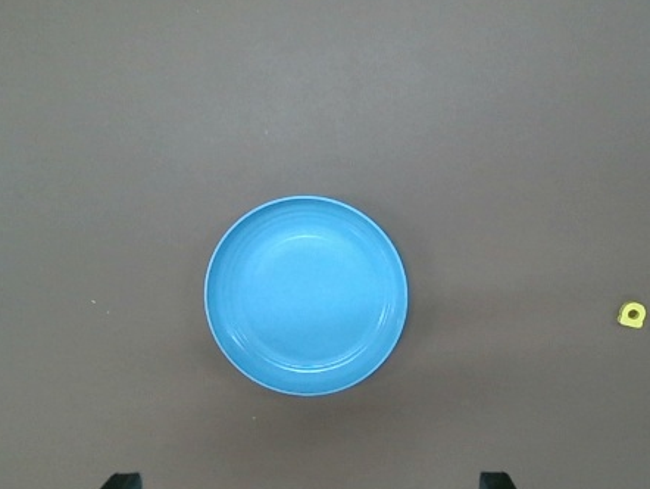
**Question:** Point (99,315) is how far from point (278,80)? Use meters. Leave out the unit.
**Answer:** 0.298

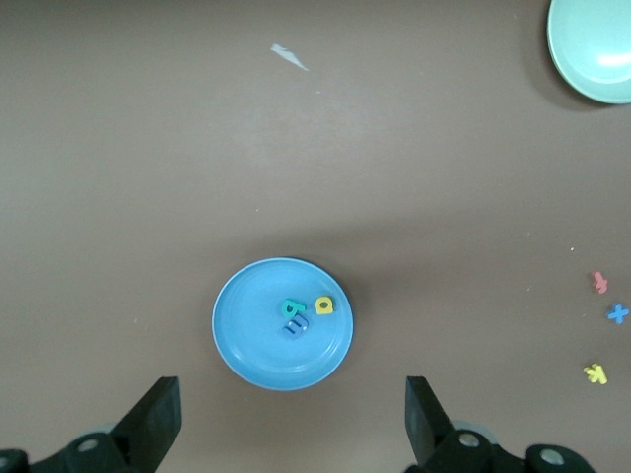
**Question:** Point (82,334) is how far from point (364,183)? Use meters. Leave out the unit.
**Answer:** 0.469

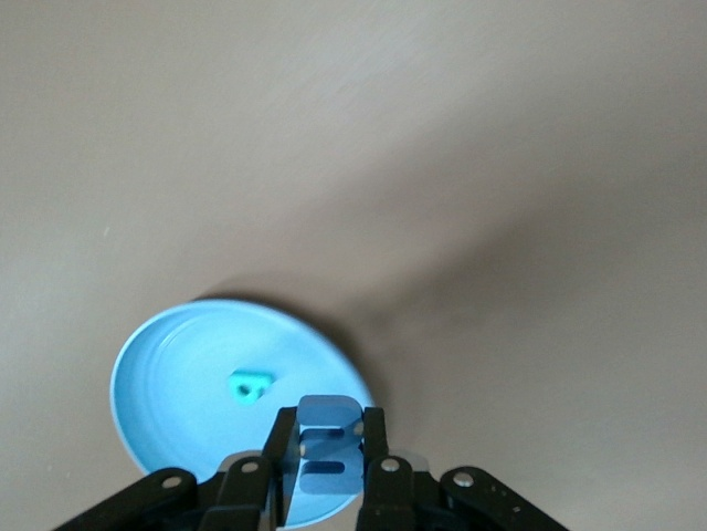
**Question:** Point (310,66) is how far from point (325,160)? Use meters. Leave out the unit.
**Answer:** 0.053

